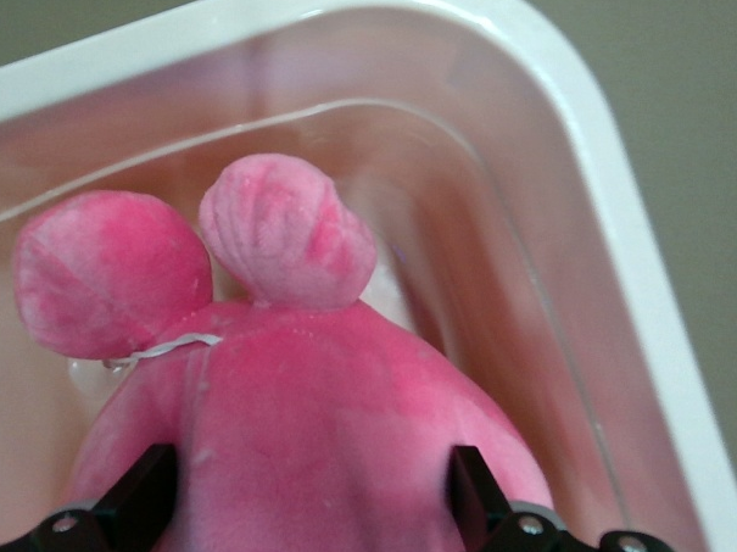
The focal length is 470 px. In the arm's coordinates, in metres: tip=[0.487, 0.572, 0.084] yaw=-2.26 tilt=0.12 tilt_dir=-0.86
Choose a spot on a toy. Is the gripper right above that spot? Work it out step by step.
Toy: at (312, 418)
Where the gripper would land: (319, 457)
Offset right in the picture ~ -0.001 m
Offset up in the picture ~ 0.019 m
Picture right, in the arm's axes = (cos(yaw), sin(yaw)) = (cos(-2.26), sin(-2.26)) = (-0.636, -0.772)
Picture up, in the arm's axes = (-sin(yaw), cos(yaw)) = (0.772, -0.636)
Move = offset right * picture right + offset up * picture up = -0.001 * (-0.636, -0.772) + 0.019 * (0.772, -0.636) = (0.015, -0.011) m
Goal = tip + move = (0.487, 0.572) + (0.015, -0.011) = (0.502, 0.561) m
Distance to move = sqrt(0.015**2 + (-0.011)**2) = 0.019 m
Lined up (within 0.02 m)? 0.019 < 0.02, so yes
